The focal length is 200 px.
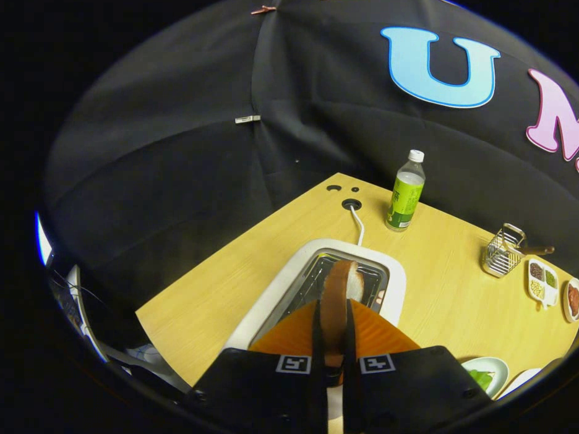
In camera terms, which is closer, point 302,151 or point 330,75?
point 330,75

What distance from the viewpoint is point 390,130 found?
484 mm

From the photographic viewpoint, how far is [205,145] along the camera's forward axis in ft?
1.905

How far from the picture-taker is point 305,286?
17.6 centimetres

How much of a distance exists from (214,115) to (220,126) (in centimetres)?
5.1

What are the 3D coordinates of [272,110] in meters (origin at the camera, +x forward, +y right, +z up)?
(0.633, -0.083, 0.430)

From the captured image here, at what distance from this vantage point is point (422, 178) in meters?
0.339

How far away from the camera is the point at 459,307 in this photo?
23.5cm

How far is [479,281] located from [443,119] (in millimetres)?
474

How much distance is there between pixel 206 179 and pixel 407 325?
2.308ft

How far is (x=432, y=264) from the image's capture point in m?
0.332

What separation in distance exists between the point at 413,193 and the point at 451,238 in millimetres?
189

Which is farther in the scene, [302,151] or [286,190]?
[286,190]

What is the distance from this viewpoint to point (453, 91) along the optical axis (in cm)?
28.0

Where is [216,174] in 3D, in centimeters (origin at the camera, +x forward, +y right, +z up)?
(65.5, -25.7, 16.4)

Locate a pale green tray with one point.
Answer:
(495, 367)

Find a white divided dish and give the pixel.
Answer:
(543, 282)

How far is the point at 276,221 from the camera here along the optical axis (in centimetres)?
52.2

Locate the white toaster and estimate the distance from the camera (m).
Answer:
[281, 288], 0.174 m

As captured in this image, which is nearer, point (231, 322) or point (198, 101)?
point (231, 322)

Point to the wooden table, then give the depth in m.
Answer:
[207,308], 0.338 m

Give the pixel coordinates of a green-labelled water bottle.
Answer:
(406, 191)

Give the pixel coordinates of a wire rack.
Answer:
(501, 251)
